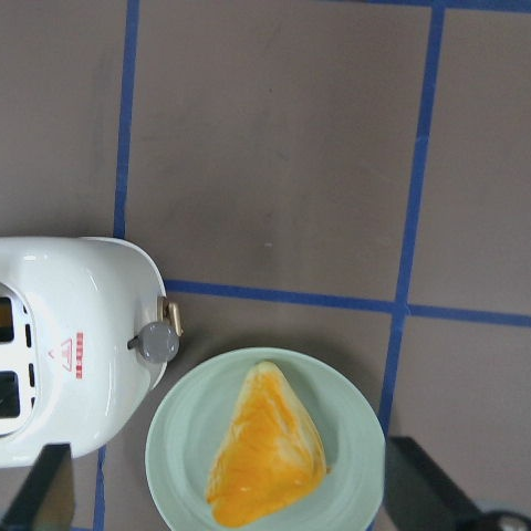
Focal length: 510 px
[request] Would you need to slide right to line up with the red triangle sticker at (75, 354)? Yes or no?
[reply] no
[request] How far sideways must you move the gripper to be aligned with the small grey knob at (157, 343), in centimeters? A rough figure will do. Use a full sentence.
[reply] In the left-right direction, the small grey knob at (157, 343) is displaced from the claw by 3 cm left.
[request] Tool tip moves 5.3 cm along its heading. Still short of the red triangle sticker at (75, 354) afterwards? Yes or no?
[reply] yes
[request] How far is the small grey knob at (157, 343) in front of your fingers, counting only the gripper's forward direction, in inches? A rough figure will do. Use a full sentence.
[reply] The forward offset of the small grey knob at (157, 343) from the gripper's fingertips along the approach axis is 5 in.
